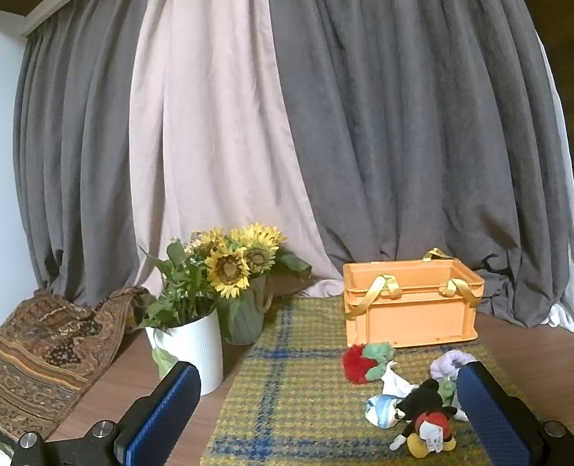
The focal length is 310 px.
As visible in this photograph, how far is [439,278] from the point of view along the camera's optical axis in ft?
2.311

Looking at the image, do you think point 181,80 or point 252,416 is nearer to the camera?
point 252,416

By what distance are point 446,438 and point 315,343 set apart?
38.1cm

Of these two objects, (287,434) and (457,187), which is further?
(457,187)

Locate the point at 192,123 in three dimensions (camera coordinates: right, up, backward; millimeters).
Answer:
(-246, 283, -737)

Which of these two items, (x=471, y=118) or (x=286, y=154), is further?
(x=286, y=154)

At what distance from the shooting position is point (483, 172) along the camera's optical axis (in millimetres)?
616

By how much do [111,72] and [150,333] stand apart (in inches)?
30.10

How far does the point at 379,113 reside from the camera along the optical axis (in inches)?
27.21

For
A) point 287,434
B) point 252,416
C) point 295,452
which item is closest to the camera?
point 295,452

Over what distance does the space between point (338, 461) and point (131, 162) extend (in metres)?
0.838

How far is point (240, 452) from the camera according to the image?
352mm

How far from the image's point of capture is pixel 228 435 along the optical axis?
0.387m

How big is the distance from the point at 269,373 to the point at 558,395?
54.6cm

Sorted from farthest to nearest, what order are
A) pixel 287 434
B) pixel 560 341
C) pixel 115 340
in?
pixel 115 340
pixel 560 341
pixel 287 434

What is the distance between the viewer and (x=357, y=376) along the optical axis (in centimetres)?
47.7

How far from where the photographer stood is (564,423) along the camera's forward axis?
0.259 meters

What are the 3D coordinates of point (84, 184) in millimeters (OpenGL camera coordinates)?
(-596, 161, -768)

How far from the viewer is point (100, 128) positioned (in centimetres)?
75.9

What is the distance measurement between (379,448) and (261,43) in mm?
927

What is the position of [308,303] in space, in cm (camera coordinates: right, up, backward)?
(5.3, -18.1, -78.9)

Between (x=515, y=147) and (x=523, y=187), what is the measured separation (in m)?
0.098

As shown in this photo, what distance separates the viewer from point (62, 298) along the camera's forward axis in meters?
0.857
